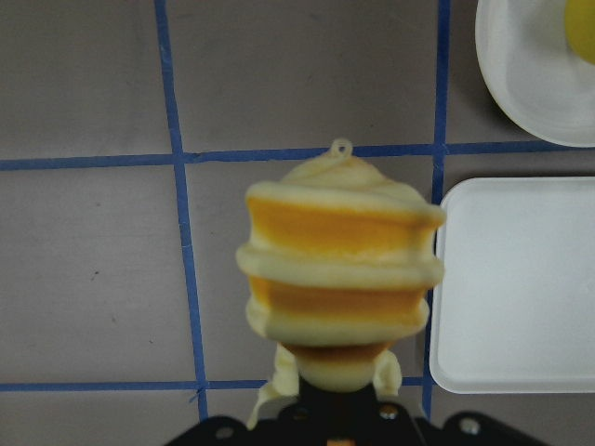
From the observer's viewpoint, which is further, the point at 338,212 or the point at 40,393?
the point at 40,393

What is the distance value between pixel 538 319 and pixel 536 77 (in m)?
0.231

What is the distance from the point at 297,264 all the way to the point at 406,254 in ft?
0.109

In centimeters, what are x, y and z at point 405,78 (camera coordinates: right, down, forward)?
(9.2, -12.6, 37.6)

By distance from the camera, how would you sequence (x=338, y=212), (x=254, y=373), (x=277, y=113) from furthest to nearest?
1. (x=254, y=373)
2. (x=277, y=113)
3. (x=338, y=212)

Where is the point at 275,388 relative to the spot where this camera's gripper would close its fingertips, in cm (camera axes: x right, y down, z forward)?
(-1.9, -0.6, -2.5)

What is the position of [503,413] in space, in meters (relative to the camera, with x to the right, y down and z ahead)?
(0.217, 0.203, 0.459)

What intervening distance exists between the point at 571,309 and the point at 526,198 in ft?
0.417

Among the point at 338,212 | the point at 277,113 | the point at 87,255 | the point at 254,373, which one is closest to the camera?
the point at 338,212

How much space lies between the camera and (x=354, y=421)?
0.118m

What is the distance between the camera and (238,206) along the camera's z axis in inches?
16.08

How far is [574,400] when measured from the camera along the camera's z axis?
1.487 feet

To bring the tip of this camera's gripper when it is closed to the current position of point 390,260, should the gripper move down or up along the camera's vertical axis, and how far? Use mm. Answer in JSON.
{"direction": "up", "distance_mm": 47}

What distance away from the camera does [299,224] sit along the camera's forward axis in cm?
12.0

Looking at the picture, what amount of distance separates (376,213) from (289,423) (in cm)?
6.0

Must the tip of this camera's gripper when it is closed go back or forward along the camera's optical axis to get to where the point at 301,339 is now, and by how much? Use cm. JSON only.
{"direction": "back", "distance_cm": 3.8}

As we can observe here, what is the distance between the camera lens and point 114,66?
378mm

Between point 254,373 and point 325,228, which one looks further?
point 254,373

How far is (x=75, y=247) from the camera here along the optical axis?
0.423m

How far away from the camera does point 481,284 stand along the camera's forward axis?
1.383ft

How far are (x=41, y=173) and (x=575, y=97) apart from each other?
486 millimetres

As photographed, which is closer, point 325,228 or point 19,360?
point 325,228

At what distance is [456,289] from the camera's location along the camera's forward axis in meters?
0.423

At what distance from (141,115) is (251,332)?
234mm

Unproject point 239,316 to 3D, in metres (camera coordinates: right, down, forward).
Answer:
(-0.061, 0.095, 0.438)

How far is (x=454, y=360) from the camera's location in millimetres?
443

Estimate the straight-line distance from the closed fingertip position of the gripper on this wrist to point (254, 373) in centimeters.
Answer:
31.7
